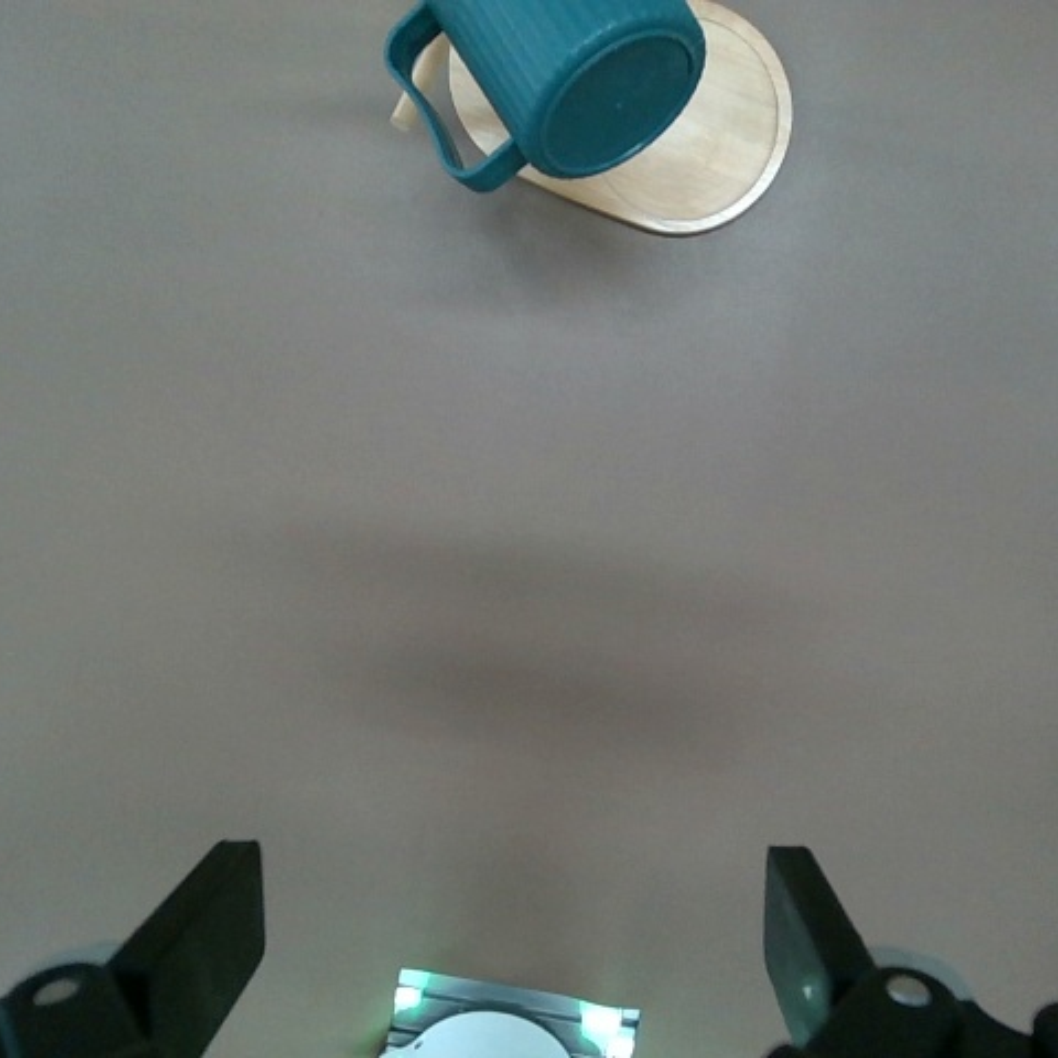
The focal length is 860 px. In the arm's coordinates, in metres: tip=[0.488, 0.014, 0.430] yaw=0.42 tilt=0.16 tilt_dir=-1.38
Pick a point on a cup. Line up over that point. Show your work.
Cup: at (587, 78)
Going straight down, the gripper lands at: (578, 474)
Error right in the image ≈ 0.014 m
Error up in the image ≈ 0.180 m
Image right, in the arm's axes = (cos(yaw), sin(yaw)) = (cos(0.42), sin(0.42)) = (0.913, 0.408)
Image up, in the arm's axes = (-sin(yaw), cos(yaw)) = (-0.408, 0.913)
Move = error right · image right + error up · image up = 0.014 · (0.913, 0.408) + 0.180 · (-0.408, 0.913) = (-0.061, 0.170) m
Target = tip + move = (0.488, 0.014) + (-0.061, 0.170) = (0.427, 0.184) m
Distance to move = √((-0.061)² + 0.170²) = 0.181 m
Lined up before moving (within 0.02 m)? 0.181 ≥ 0.02, so no
